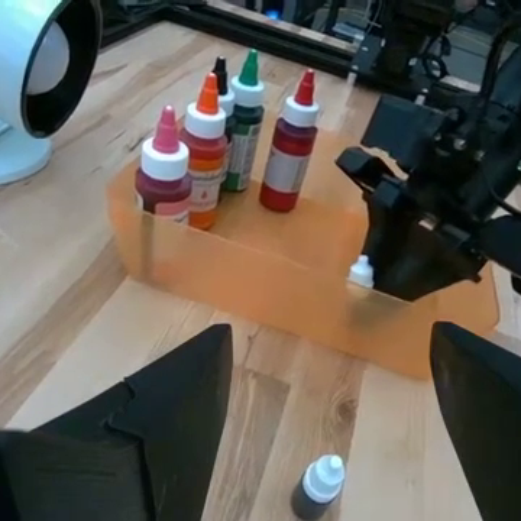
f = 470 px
Input: If you stood in front of the camera looking at it, would the red cap at (165, 143) be on your left?
A: yes
B: no
Output: B: no
Input: If each object's y is its pixel distance from the top edge of the image, which is nearer zero, the red cap at (165, 143) or the white cap at (323, 478)?
A: the red cap
B: the white cap
Output: A: the red cap
Input: If the white cap at (323, 478) were shoved straight toward the red cap at (165, 143), which way would it slide in the camera's view, right or left?
A: right
B: left
Output: B: left
